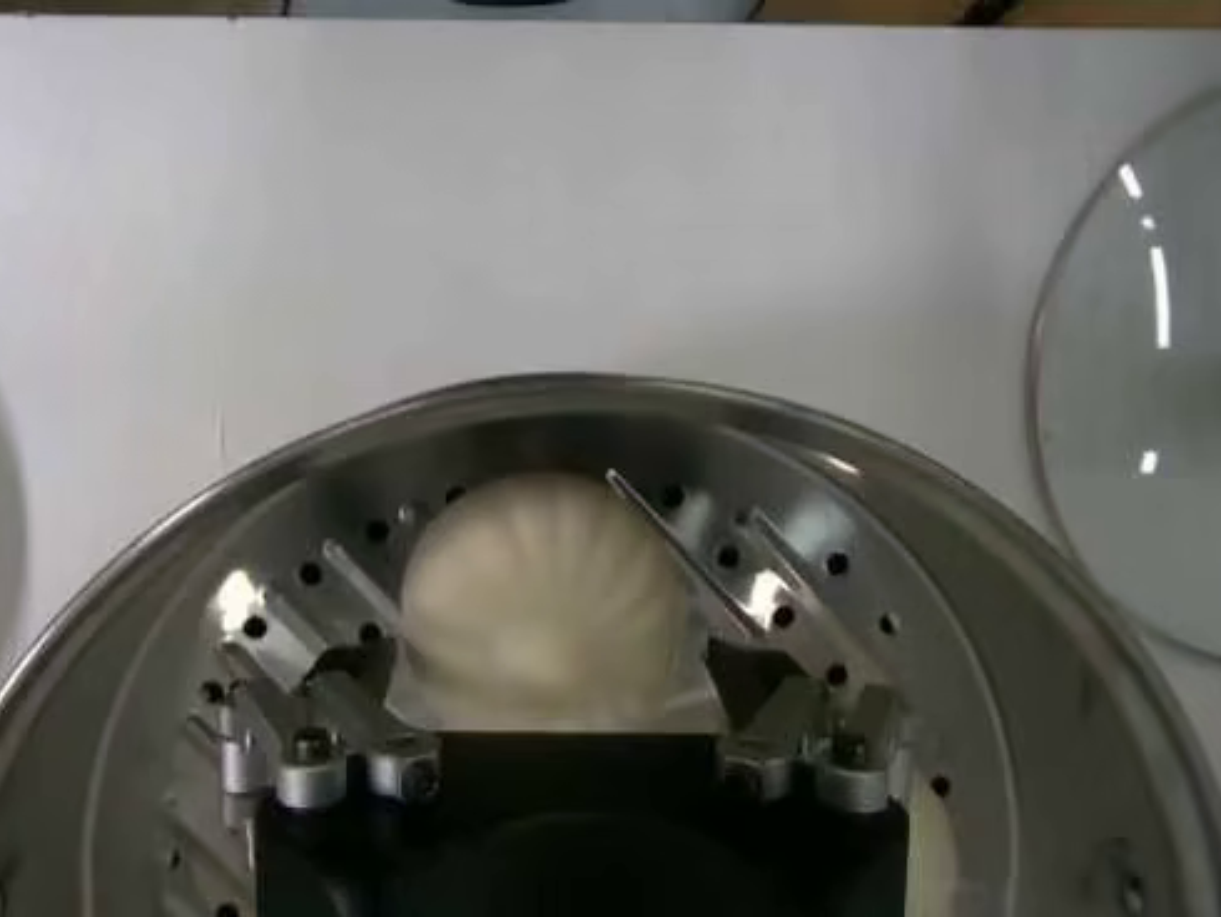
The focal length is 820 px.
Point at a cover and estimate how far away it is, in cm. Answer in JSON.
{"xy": [1179, 399], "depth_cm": 39.0}
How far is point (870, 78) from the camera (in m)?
0.375
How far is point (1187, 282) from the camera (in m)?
0.386
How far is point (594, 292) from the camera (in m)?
0.378
